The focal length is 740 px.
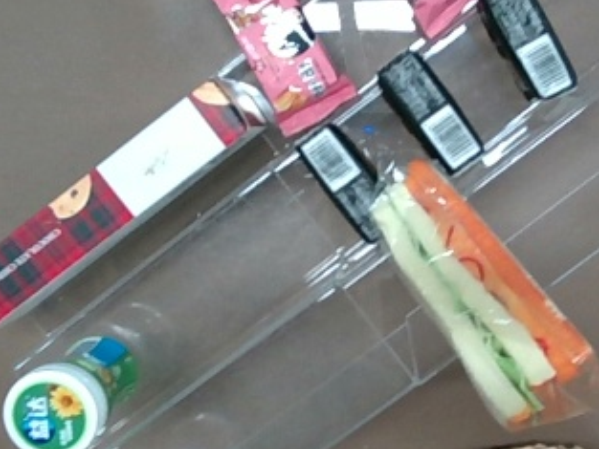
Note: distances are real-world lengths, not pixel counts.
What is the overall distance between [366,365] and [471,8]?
282 mm

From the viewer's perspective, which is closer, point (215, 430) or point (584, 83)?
point (584, 83)

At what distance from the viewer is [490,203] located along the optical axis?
559 millimetres

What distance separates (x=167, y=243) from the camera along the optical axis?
588 millimetres

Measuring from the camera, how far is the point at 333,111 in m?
0.51

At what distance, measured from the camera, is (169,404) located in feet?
1.99

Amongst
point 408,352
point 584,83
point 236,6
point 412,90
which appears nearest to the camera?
point 412,90

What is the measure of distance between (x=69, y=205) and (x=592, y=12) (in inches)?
15.51

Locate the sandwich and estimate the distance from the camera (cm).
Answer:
(487, 300), 34.7 cm

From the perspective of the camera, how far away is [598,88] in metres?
0.54

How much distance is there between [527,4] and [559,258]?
228 mm

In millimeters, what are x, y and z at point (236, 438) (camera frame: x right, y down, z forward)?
(-50, 175, 603)

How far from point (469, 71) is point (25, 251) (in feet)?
1.09

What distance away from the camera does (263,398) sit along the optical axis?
596 millimetres

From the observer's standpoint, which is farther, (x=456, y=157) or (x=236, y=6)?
(x=236, y=6)

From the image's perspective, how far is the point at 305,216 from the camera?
57.4 centimetres

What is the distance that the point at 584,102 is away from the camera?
54.2 cm

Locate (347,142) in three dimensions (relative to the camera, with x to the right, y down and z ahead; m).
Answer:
(0.028, -0.047, 0.424)
